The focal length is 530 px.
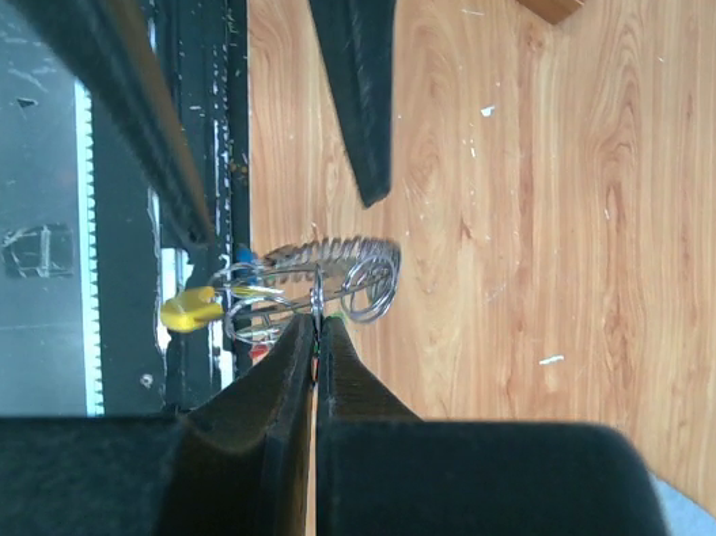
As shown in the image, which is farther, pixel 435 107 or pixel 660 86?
pixel 660 86

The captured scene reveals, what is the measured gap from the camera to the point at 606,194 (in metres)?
0.53

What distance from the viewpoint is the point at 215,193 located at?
0.47 m

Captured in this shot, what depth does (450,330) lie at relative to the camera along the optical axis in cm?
51.4

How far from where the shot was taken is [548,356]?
532 mm

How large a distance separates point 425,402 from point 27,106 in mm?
446

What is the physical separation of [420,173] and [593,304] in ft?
0.72

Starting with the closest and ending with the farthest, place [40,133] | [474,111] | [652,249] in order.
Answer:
[40,133], [474,111], [652,249]

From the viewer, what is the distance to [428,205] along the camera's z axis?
19.82 inches

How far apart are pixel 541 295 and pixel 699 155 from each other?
0.22 metres

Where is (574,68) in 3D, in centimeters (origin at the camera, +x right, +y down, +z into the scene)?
(21.2, -19.6, 51.9)

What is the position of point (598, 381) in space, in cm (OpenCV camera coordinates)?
(24.3, 11.6, 54.2)

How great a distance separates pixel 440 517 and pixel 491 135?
515mm

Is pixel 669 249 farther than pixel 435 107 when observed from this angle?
Yes

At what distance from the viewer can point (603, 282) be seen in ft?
1.76

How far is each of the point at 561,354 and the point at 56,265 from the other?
483mm

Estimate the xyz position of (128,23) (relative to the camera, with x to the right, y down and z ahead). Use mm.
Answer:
(-39, -41, 87)

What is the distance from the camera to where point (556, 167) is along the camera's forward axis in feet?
1.71

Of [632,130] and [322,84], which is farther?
[632,130]

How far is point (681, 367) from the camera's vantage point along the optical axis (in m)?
0.56

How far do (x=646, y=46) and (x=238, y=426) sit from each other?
0.60 m

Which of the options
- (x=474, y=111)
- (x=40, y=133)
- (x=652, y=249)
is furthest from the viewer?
(x=652, y=249)

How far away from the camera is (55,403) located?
1.502 ft
